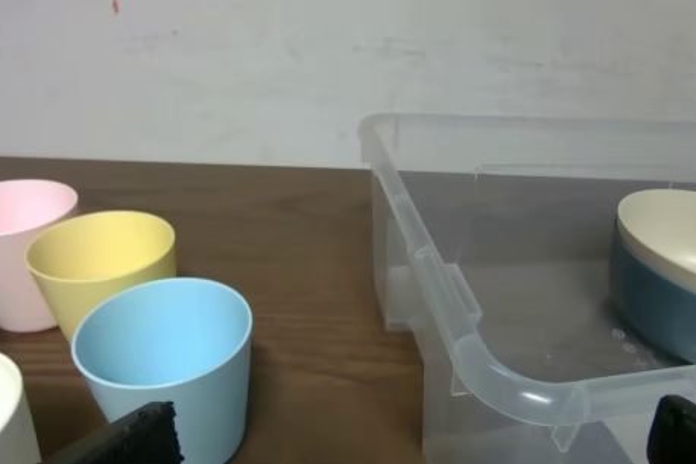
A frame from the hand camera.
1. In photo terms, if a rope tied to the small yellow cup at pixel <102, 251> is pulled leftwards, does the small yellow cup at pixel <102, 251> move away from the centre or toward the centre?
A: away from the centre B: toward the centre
A
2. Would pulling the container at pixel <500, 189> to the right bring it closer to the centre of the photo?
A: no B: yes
A
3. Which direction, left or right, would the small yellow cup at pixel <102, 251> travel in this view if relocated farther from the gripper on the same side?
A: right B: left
B
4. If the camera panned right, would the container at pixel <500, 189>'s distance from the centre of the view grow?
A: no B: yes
A
